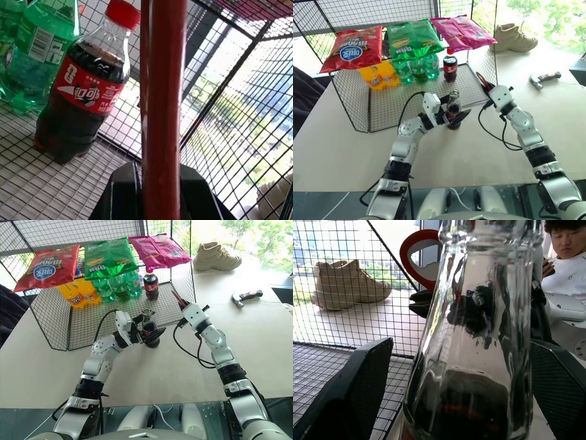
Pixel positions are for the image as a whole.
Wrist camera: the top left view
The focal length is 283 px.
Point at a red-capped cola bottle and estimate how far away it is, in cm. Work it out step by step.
Pixel: (82, 83)
Edges: (50, 152), (130, 4)
Size in the image = sqrt((130 - 50)^2 + (152 - 4)^2) = 168 px
Real size: about 14.8 cm
Depth = focal length * real size / size in the image = 283 * 14.8 / 168 = 24.9 cm
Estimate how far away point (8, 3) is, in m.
0.270
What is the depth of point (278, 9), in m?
0.219
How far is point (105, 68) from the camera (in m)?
0.236
